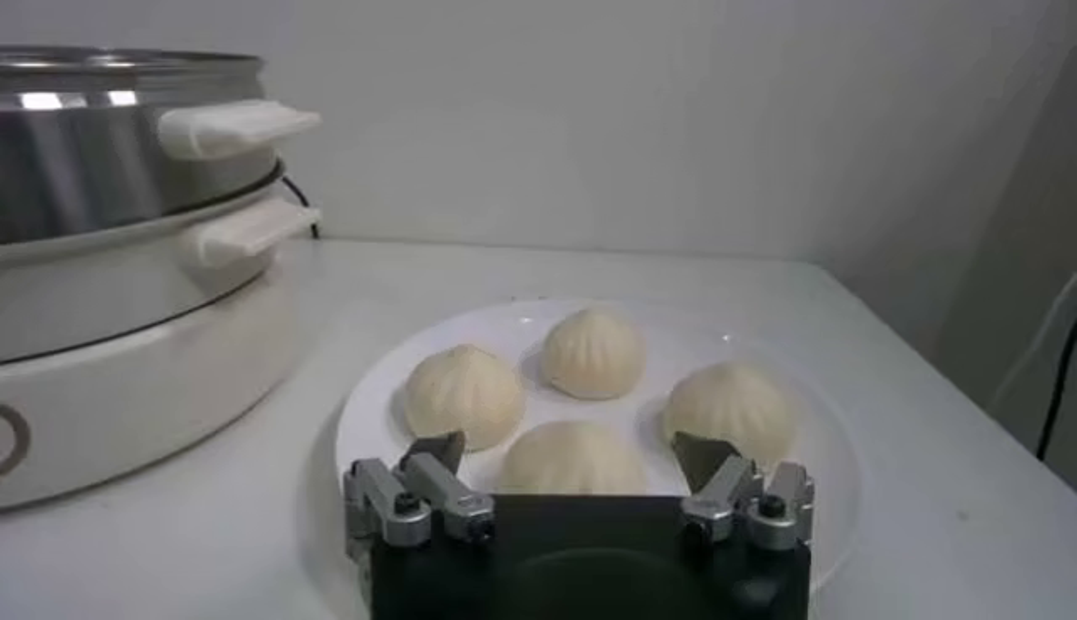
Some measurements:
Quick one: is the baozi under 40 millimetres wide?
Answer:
Nope
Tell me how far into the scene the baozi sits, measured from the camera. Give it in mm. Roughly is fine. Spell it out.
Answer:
Three hundred eighty-four millimetres
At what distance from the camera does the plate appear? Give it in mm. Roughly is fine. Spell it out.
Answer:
Three hundred sixty millimetres
